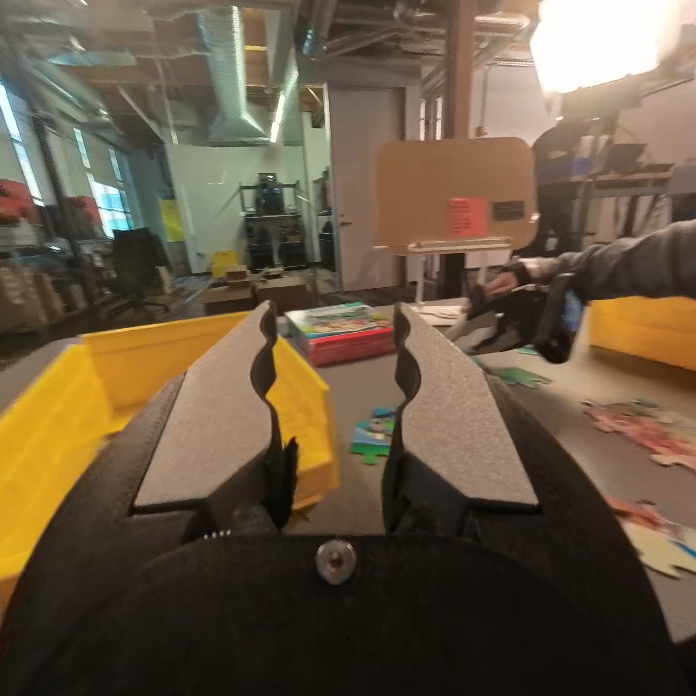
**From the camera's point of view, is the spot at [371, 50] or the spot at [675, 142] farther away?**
It would be the spot at [675, 142].

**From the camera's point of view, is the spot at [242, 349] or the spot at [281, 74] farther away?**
It would be the spot at [281, 74].

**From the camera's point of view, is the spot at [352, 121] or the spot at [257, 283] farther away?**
It would be the spot at [352, 121].

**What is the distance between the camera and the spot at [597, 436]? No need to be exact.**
1 foot from the camera.

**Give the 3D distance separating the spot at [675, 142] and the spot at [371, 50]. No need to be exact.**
They're about 15 feet apart.

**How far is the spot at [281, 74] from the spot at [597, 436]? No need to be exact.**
roughly 14 feet

